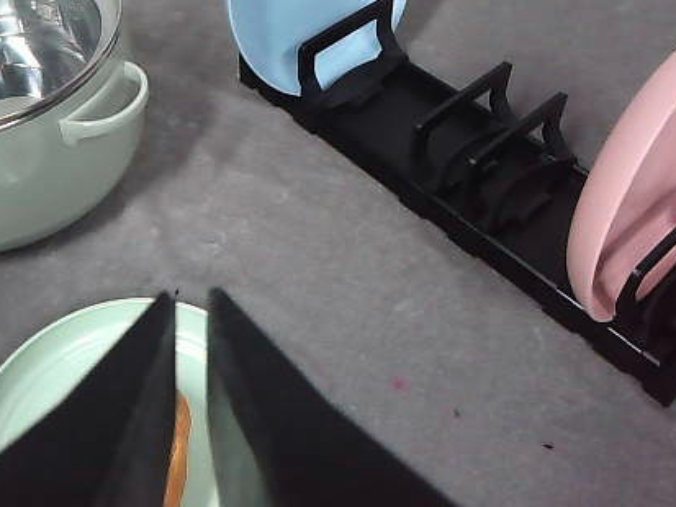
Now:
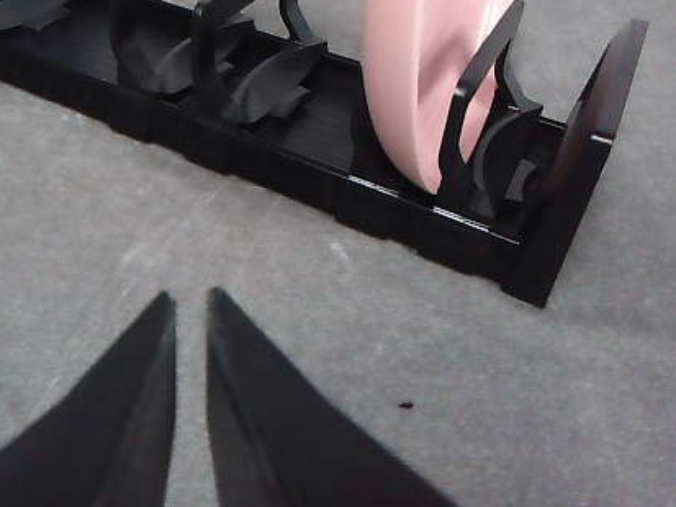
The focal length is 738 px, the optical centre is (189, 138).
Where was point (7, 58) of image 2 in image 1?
[337, 133]
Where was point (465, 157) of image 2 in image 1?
[640, 298]
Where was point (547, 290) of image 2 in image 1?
[673, 396]
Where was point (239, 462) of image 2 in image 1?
on the gripper
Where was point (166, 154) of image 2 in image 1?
[435, 230]
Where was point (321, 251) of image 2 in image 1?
[526, 331]
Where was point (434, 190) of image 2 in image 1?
[606, 320]
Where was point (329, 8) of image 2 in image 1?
[599, 96]
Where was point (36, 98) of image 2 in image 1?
[353, 165]
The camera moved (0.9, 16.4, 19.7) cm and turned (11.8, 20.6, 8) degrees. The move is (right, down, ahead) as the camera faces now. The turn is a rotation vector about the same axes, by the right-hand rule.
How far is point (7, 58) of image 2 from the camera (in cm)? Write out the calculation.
In image 1: (337, 133)
Lens distortion: small
Without the rotation = (337, 133) rotated by (-11.8, -20.6, -8) degrees = (78, 286)
Shift in y = 286 - 58 = 228 px
Pixels from centre = 286 - 138 = 148 px
Depth = (focal length × move down - pixels from centre × move ahead) / shift = (738 × 16.4 - 148 × 19.7) / 228 = (12103.2 - 2915.6) / 228 = 9187.6 / 228 = 40.3 cm
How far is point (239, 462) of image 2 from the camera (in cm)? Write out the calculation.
In image 1: it moves with the camera, so can't triangulate
Depth ≈ 8.6 cm
